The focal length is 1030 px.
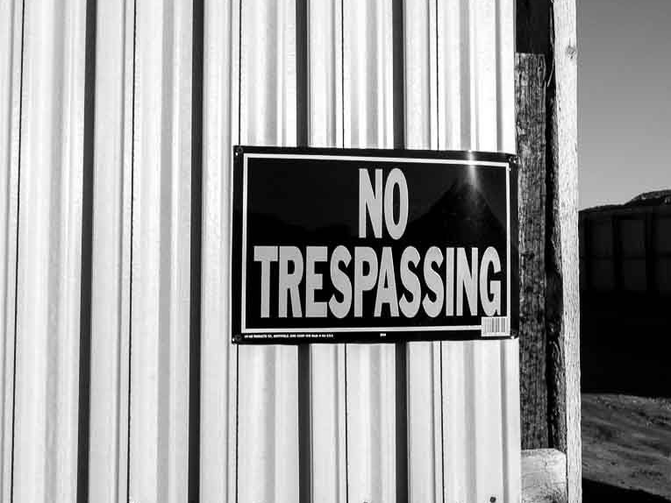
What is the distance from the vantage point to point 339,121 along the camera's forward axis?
7.68 feet

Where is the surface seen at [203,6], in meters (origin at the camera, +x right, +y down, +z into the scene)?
(-0.28, -0.54, 2.32)

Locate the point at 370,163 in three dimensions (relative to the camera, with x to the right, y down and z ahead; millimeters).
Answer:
(84, -201, 2354)

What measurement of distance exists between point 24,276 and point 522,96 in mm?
1192

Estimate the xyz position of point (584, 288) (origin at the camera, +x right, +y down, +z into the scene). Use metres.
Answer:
(7.14, 1.09, 28.93)

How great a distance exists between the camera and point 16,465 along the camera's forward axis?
2.26 meters

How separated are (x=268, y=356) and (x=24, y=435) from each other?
500 millimetres

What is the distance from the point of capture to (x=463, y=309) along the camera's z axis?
2.41 meters

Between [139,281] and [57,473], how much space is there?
42cm

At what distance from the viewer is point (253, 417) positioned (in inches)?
91.0

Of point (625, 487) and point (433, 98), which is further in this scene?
point (625, 487)

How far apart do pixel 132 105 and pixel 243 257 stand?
0.40 m

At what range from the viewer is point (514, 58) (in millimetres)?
2490

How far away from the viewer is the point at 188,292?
230 centimetres

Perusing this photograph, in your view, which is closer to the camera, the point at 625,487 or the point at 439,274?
the point at 439,274

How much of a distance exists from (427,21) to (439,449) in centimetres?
99

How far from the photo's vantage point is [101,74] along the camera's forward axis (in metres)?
2.28

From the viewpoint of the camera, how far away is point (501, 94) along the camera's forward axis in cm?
243

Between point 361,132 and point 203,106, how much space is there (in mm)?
347

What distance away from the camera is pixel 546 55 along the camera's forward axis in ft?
8.26

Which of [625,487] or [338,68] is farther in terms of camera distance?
[625,487]
